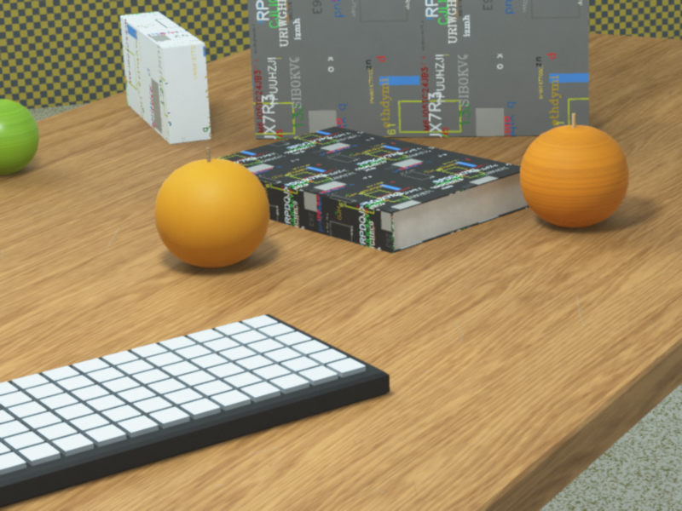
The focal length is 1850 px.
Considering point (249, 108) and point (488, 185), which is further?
point (249, 108)

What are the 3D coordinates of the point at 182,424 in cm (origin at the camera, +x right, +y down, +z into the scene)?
(-8.4, 9.0, 98.7)

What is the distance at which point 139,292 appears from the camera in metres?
1.24

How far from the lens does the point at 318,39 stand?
159.1 centimetres

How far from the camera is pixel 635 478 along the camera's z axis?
2477mm

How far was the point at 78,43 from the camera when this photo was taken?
4.71 meters

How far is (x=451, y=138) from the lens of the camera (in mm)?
1600

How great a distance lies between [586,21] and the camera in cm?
155.8

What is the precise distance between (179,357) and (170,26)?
0.66 meters

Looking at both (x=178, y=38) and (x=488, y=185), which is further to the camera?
(x=178, y=38)

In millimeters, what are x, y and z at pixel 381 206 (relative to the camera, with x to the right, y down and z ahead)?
(29, -35, 1304)

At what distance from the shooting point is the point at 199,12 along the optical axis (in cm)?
476.7

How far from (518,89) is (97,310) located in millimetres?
516

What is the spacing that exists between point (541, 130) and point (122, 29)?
42.5cm

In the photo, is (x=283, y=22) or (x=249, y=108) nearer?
(x=283, y=22)

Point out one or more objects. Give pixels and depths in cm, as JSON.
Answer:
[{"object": "box", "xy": [166, 77], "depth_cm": 160.4}]

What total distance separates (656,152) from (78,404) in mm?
676

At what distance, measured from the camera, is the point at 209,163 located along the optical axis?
1.27 meters
